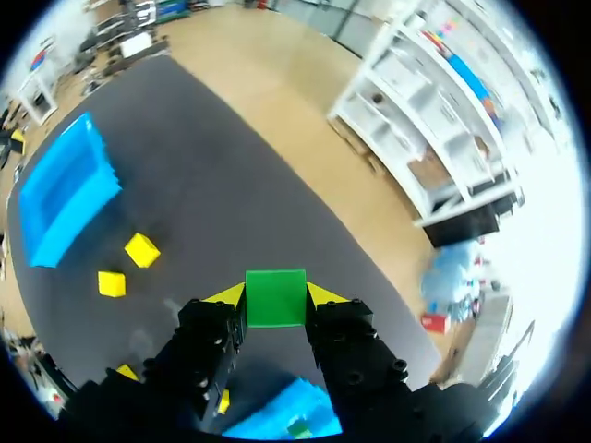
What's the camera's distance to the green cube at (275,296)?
9.7 centimetres

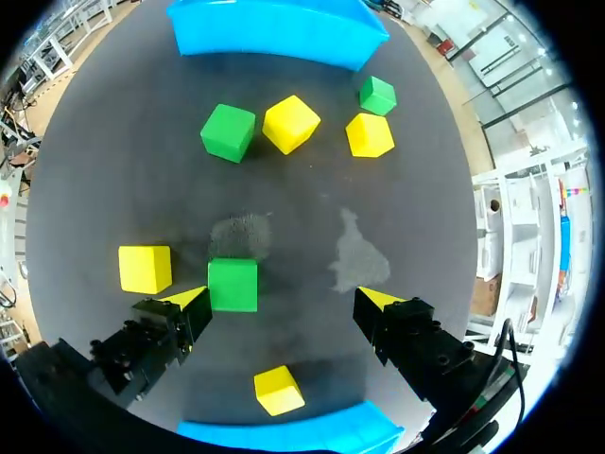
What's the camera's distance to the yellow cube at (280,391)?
10.4 centimetres

